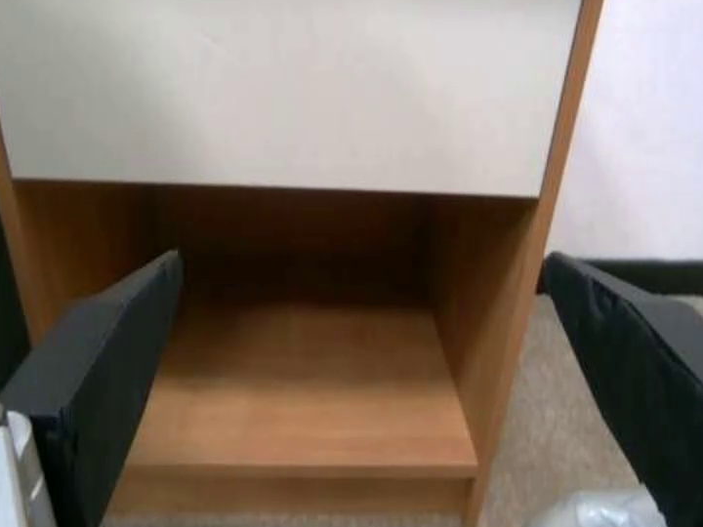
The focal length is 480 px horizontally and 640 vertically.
Query: Where along the depth axis is the point at (x=296, y=418), counting from the camera?
Result: 47.5 cm
Query: Depth of the point at (x=331, y=488) from the viewer?
Result: 45.9 cm
Query: Hey, which is nearer the camera, the point at (x=258, y=416) or the point at (x=688, y=70)?
Result: The point at (x=258, y=416)
Query: From the camera's point of view, is the point at (x=361, y=210) or the point at (x=74, y=128) farther away?
Result: The point at (x=361, y=210)
Query: distance from camera to the point at (x=228, y=380)?
Result: 50.2 cm
Query: Estimate the real-world distance between the point at (x=228, y=380) and the point at (x=361, y=210).
Result: 26.1 cm
